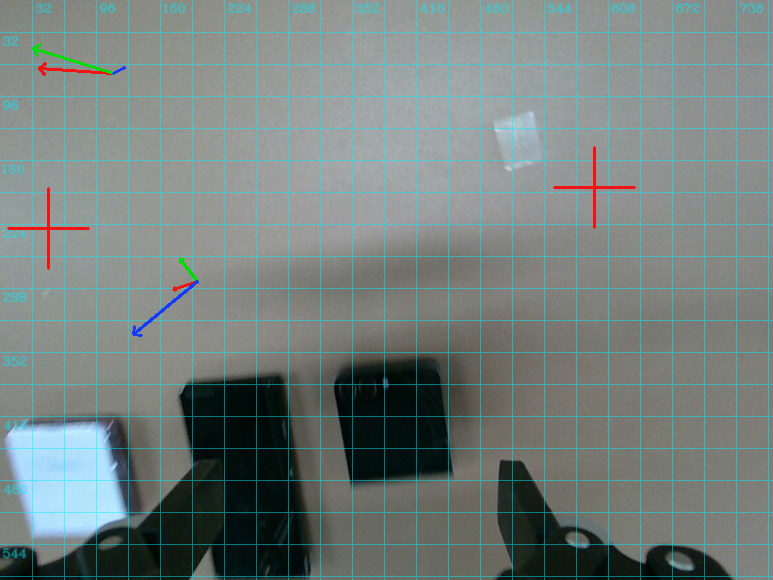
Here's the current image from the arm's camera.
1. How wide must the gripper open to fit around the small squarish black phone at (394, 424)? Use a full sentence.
The true width of the small squarish black phone at (394, 424) is 6.9 cm.
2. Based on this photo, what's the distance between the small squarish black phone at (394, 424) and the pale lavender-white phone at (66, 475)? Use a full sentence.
The 3D distance between the small squarish black phone at (394, 424) and the pale lavender-white phone at (66, 475) comes to 23.9 cm.
